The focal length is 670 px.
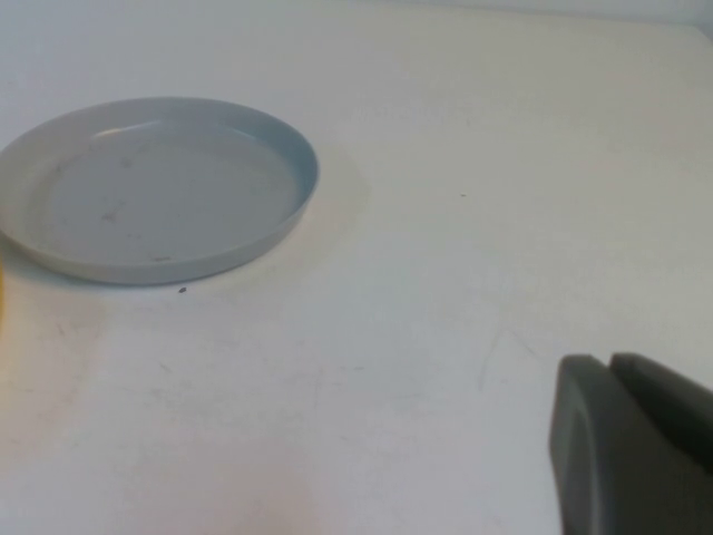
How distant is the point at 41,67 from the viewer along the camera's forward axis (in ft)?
1.83

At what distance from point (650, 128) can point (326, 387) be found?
38.3 cm

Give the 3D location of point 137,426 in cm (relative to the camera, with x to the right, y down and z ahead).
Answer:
(-9.0, 6.0, 28.3)

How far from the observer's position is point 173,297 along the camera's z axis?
34.7cm

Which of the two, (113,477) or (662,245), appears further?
(662,245)

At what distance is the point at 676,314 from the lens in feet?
1.20

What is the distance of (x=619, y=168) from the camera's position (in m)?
0.49

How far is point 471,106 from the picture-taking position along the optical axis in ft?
1.82

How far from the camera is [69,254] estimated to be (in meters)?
0.36

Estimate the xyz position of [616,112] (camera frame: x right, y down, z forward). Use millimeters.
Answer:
(217, -141, 564)

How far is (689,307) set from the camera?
370 millimetres

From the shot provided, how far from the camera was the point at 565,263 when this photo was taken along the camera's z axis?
1.291ft

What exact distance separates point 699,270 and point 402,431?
222mm

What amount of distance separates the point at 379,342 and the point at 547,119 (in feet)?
0.99

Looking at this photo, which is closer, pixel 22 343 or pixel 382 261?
pixel 22 343

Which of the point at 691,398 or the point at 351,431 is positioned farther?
the point at 351,431

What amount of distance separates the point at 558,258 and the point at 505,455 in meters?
0.15

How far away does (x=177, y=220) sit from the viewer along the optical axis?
392 millimetres

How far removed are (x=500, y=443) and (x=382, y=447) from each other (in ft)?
0.17

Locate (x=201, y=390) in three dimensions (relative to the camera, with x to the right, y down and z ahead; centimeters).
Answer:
(-6.8, 4.8, 30.0)

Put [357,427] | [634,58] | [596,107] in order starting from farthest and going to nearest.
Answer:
[634,58], [596,107], [357,427]

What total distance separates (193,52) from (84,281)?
0.32 meters

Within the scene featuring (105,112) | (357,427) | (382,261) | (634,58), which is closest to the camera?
(357,427)
